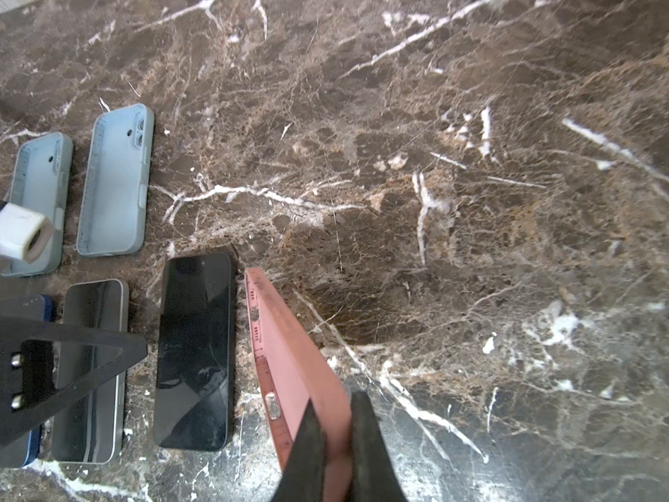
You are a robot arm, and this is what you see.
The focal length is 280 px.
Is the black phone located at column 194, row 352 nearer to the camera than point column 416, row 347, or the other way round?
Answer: Point column 416, row 347.
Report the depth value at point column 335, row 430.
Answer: 3.0 inches.
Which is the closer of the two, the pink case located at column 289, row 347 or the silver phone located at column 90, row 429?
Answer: The pink case.
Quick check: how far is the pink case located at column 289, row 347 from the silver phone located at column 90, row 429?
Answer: 10.6 inches.
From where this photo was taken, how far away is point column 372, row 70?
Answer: 10.0 inches.
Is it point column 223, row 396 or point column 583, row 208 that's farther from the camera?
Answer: Point column 223, row 396.
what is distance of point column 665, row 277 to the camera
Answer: 6.9 inches.
